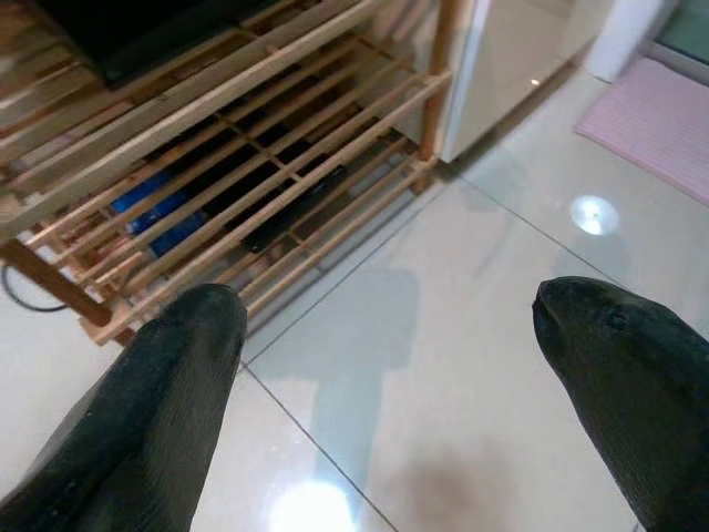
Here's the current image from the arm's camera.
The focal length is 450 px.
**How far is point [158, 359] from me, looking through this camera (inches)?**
2.5 inches

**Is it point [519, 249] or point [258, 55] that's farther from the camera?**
Point [519, 249]

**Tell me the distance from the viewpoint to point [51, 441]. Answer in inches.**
2.2 inches

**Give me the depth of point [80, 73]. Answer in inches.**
15.7 inches

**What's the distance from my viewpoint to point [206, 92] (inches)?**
15.5 inches

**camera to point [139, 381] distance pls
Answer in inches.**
2.4 inches

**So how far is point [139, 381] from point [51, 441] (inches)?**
0.5 inches

